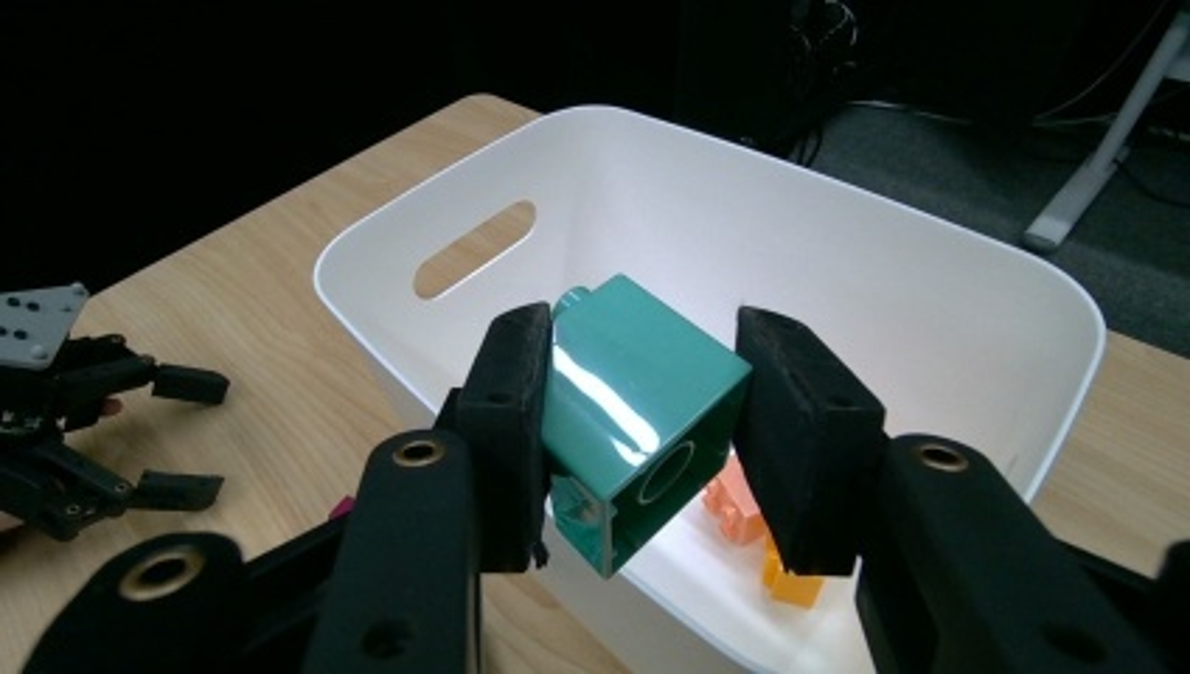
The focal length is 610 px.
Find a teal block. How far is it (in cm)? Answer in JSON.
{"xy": [646, 380], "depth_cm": 9.4}
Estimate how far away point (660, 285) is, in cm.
37.1
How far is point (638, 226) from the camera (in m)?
0.355
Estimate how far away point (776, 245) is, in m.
0.293
